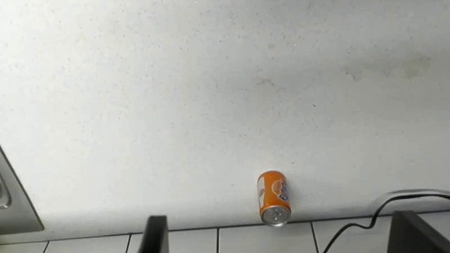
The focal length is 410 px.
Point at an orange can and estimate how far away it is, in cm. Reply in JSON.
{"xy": [273, 194], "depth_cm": 75.0}
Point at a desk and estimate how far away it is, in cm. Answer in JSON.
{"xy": [118, 125], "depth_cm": 75.5}
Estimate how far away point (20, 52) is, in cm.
68.5
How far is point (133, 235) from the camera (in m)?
0.923
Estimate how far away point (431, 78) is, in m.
0.651
